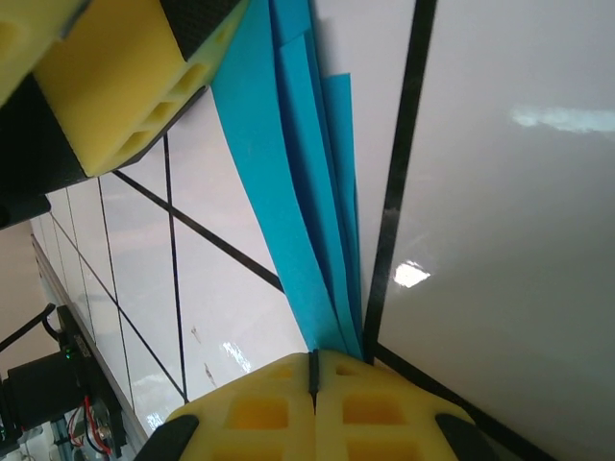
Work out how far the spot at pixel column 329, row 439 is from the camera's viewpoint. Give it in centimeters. approximately 5.7 centimeters
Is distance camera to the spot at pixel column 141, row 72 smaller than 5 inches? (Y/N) Y
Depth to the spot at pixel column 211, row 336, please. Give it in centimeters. approximately 14.7 centimeters
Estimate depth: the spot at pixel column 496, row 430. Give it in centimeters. approximately 6.4 centimeters
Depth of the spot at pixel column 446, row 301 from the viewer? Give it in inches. approximately 2.6 inches
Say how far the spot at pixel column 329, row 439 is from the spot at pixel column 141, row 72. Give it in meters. approximately 0.082 meters
